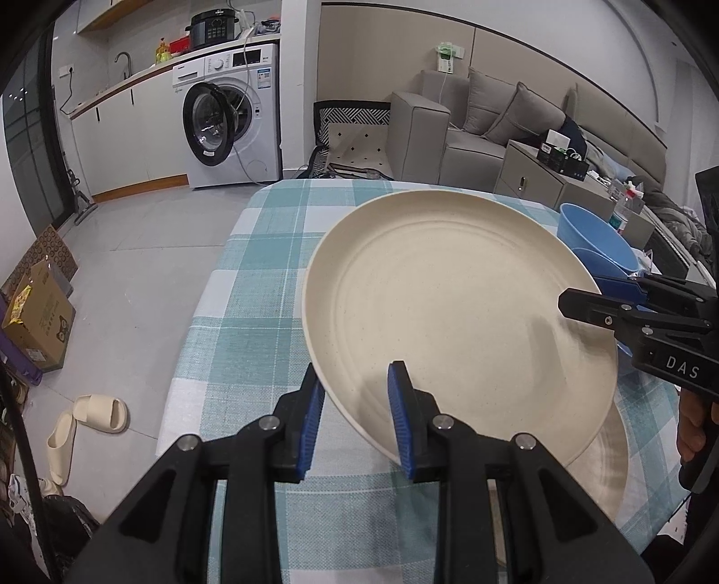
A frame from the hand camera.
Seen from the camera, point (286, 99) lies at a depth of 113.0 centimeters.
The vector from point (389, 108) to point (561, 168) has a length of 136.8 centimeters.
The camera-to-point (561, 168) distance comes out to 63.7 centimeters.
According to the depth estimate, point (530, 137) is 117.6 centimeters from the camera.
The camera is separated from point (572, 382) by 12.6 centimeters.
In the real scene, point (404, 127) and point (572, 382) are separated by 138.0 centimeters, point to point.
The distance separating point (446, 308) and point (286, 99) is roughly 148.6 centimeters.
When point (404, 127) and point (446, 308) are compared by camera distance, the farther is point (404, 127).
